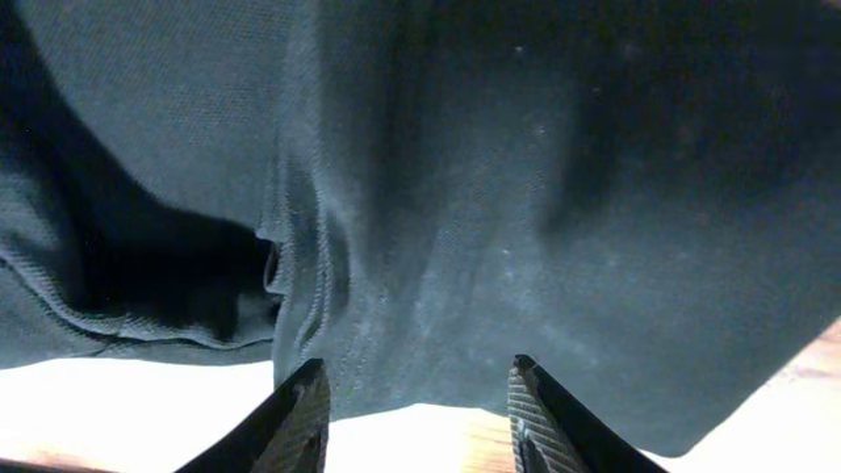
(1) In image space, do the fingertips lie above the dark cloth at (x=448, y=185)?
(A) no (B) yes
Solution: (A) no
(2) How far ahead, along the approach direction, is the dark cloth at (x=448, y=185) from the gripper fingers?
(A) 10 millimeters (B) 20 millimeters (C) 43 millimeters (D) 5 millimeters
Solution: (C) 43 millimeters
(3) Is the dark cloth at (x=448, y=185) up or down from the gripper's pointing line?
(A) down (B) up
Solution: (B) up
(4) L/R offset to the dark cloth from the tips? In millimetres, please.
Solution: Right: 9 millimeters
